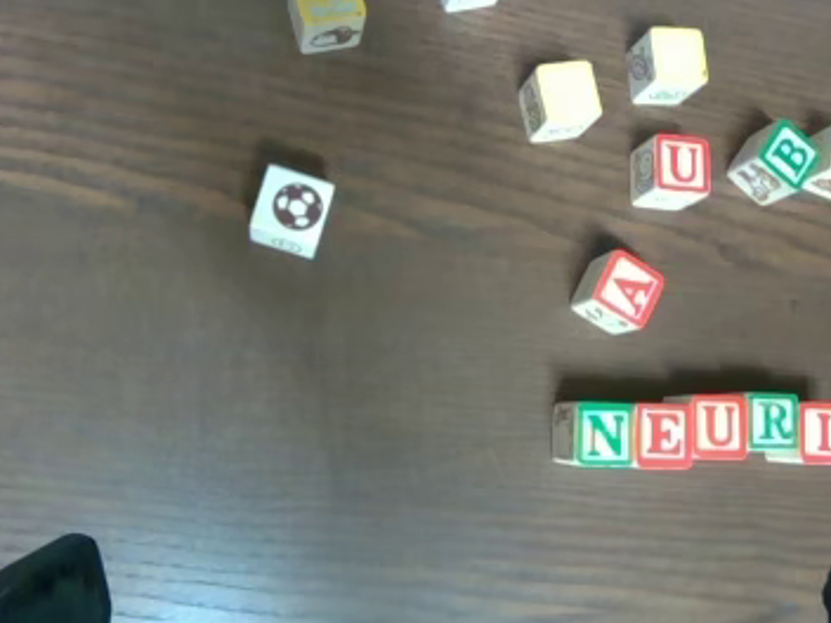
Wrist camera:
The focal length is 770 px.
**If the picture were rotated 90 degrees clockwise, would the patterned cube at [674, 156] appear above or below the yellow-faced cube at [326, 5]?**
Below

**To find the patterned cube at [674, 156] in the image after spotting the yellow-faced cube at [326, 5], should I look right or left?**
Right

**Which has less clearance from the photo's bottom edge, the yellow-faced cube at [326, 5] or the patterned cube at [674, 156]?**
The patterned cube

